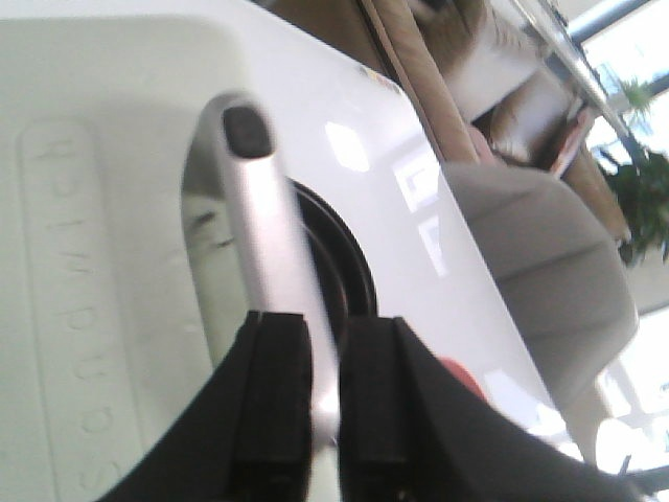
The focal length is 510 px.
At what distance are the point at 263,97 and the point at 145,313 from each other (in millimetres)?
393

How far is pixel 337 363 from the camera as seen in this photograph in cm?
17.9

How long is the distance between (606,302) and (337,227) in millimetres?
663

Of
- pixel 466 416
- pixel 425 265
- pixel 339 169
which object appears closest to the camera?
pixel 466 416

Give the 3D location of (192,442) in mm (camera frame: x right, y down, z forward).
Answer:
(-19, 29, 70)

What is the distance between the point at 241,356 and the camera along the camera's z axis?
93 mm

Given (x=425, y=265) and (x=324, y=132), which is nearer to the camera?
(x=324, y=132)

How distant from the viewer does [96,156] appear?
0.267m

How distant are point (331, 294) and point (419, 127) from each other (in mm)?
634

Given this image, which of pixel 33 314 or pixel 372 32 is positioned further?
pixel 372 32

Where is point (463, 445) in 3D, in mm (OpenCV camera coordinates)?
(17, 29, 69)

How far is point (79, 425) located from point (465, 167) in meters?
0.856

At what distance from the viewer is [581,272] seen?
35.37 inches

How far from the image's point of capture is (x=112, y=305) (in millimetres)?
246

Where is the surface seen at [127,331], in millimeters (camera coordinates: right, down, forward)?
(-100, 49, 247)

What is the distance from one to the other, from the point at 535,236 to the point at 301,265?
81.5 centimetres

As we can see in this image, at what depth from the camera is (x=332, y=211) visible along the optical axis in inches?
17.35

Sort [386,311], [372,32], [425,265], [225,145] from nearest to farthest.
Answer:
[225,145], [386,311], [425,265], [372,32]

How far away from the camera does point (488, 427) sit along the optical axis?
7.3 cm

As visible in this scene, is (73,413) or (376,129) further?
(376,129)

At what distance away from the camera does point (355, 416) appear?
0.083 meters

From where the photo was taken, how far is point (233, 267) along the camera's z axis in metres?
0.218
